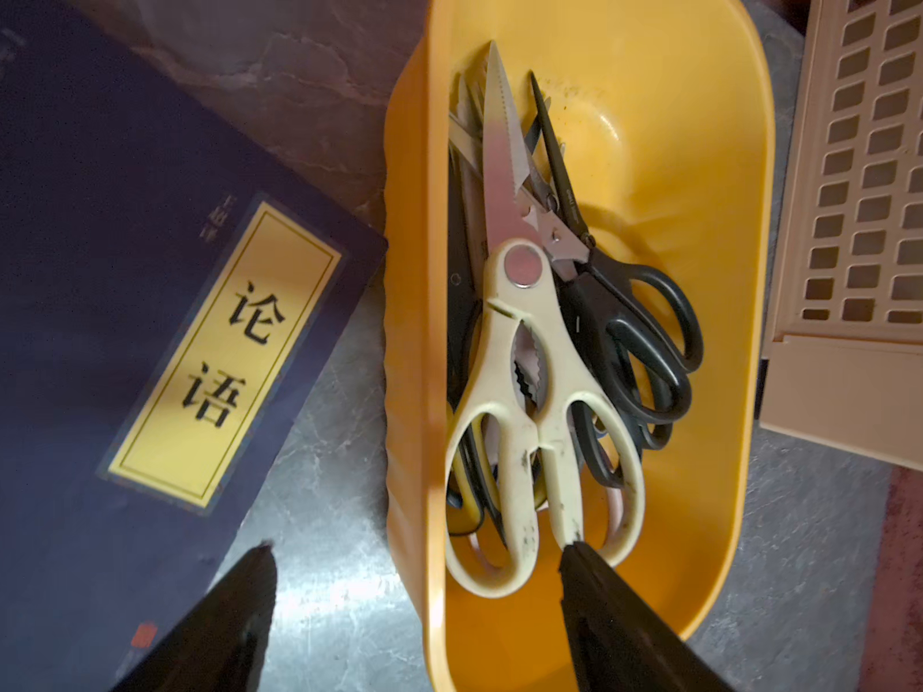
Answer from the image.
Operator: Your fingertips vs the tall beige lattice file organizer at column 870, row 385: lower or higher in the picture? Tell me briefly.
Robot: The fingertips are lower in the picture.
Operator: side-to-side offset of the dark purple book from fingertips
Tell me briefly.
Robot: I'd say 8.9 cm left.
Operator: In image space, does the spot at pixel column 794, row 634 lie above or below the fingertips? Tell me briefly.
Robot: The spot at pixel column 794, row 634 appears below the fingertips in the picture.
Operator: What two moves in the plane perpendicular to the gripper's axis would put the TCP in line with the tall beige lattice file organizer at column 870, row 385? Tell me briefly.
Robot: The gripper should go 29.2 cm right and 4.7 cm down.
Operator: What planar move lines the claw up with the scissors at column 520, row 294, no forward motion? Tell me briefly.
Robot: That's 3.8 cm right and 3.7 cm up.
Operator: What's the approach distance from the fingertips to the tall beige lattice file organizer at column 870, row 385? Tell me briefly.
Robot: 14.8 cm along the approach axis.
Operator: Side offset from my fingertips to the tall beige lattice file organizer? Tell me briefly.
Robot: Something like 29.2 cm right.
